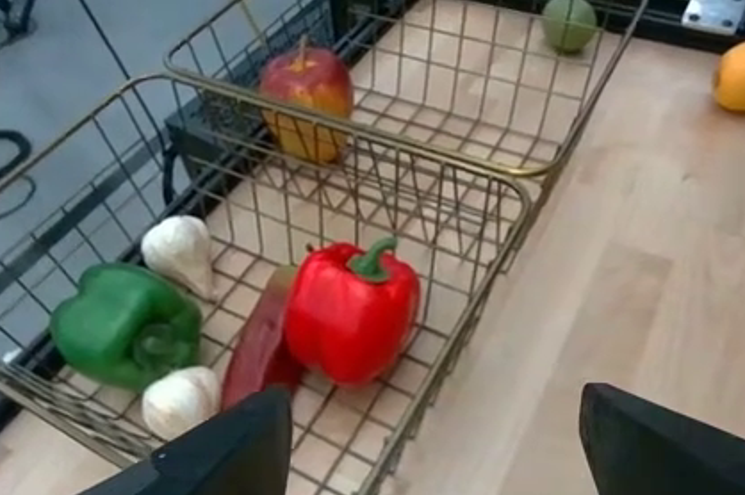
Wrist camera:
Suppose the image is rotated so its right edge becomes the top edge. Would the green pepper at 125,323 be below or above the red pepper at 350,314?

below

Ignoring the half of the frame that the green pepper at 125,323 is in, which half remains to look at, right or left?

right

